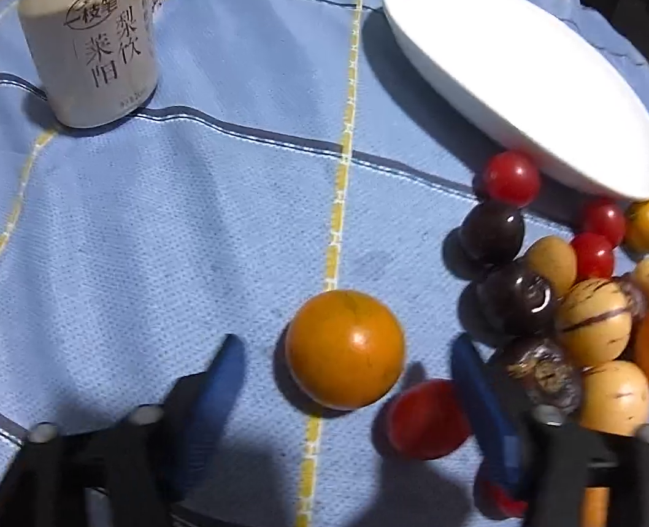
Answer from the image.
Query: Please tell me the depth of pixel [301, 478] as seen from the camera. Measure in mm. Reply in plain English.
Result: 114 millimeters.
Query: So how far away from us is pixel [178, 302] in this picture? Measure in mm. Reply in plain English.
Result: The camera is 133 millimeters from pixel [178, 302].
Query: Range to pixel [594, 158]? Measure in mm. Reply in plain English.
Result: Maybe 211 millimeters.
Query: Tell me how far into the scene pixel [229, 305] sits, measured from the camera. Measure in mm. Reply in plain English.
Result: 136 millimeters or so.
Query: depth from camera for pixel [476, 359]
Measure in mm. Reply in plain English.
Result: It's roughly 97 millimeters from the lens.
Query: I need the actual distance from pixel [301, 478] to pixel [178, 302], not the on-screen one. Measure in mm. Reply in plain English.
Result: approx 77 millimeters
